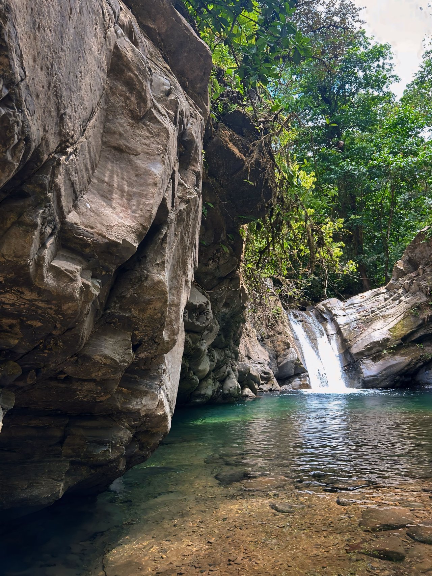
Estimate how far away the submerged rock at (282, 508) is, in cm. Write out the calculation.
Edge pixels: (270, 507), (294, 508)
True size ≈ 22.8 cm
Size in pixels = √((294 - 270)² + (508 - 507)²) = 24 px
Focal length ≈ 390 px
Distance = focal length · true size / size in pixels = 390 · 22.8 / 24 = 370.5 cm
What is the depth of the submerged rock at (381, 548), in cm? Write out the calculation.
Edge pixels: (362, 552), (404, 558)
True size ≈ 30.4 cm
Size in pixels = √((404 - 362)² + (558 - 552)²) = 42 px
Distance = focal length · true size / size in pixels = 390 · 30.4 / 42 = 282.3 cm
